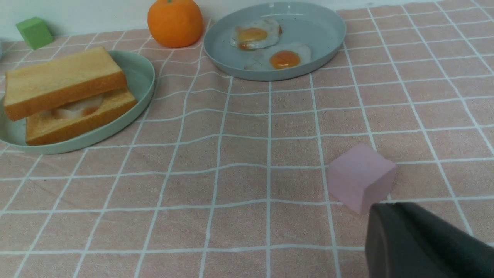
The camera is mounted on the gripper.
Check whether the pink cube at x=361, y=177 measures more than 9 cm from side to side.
no
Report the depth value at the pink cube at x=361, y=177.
Maybe 25.0 cm.
